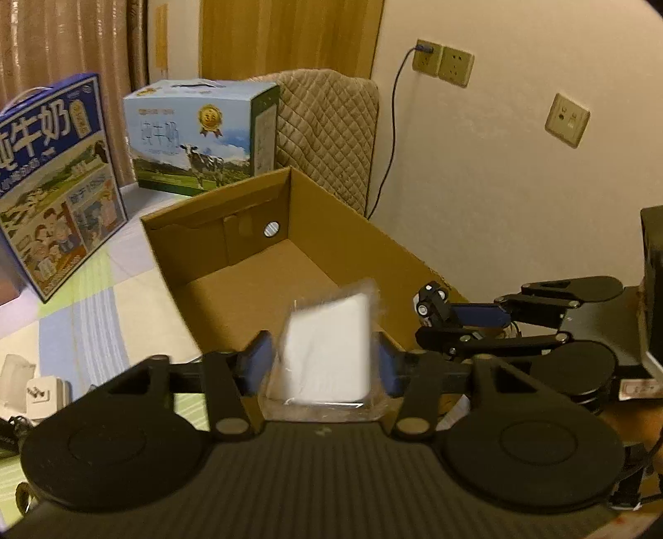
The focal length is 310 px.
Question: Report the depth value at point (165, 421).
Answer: 5.6 centimeters

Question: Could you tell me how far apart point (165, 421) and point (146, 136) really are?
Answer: 57.8 centimeters

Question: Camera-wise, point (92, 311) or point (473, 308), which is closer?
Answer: point (473, 308)

